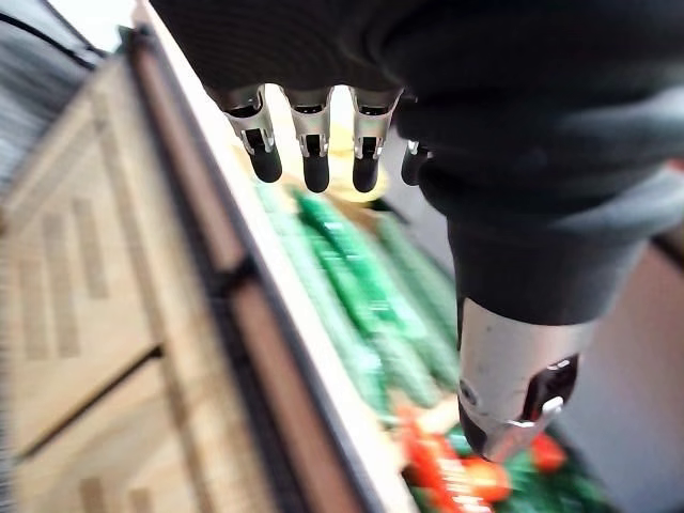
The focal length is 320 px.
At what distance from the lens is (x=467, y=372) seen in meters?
0.09

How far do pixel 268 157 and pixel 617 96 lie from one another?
0.14 metres

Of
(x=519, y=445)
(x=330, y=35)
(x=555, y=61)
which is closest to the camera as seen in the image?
(x=555, y=61)

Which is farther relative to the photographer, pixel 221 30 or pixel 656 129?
pixel 221 30

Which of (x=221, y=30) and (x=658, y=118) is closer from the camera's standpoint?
(x=658, y=118)

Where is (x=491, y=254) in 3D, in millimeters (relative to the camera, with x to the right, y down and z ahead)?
(28, -2, 63)

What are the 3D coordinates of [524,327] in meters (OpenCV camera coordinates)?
(0.036, 0.013, 0.068)

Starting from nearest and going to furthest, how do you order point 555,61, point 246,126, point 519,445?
point 555,61
point 519,445
point 246,126

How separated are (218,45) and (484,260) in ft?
0.24

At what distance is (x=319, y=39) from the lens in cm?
6.7

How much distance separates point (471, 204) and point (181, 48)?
0.08 m

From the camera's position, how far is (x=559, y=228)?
0.05m

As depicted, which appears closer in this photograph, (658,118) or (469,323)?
(658,118)

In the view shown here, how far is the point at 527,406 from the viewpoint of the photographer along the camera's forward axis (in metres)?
0.08

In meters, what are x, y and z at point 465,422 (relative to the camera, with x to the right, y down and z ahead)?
(0.034, 0.046, 0.096)

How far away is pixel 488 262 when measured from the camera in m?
0.07

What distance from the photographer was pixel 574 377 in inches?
3.05

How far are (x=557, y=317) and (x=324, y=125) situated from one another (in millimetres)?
128

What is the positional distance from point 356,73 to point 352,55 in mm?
14

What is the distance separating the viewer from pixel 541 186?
0.05m

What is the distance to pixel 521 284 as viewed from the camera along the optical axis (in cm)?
6.3

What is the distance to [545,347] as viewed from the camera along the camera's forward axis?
69 millimetres

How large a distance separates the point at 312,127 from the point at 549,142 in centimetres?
12.0
